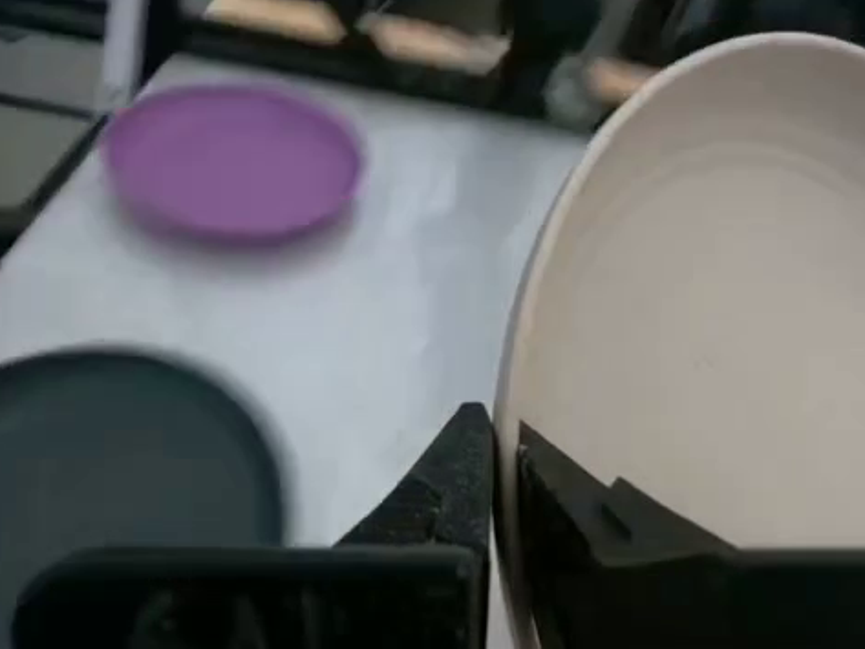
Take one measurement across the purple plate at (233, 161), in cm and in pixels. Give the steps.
Actual size ≈ 18.1 cm
Opposite edges: (106, 162), (361, 162)
Size in the image = 361 - 106 = 255 px
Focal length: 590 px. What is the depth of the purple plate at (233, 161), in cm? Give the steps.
Depth = focal length * actual size / size in the image = 590 * 18.1 / 255 = 41.9 cm
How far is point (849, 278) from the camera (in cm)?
16.7
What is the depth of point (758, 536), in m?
0.148
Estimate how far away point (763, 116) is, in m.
0.150
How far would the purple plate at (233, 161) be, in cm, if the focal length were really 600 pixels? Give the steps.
Depth = focal length * actual size / size in the image = 600 * 18.1 / 255 = 42.6 cm
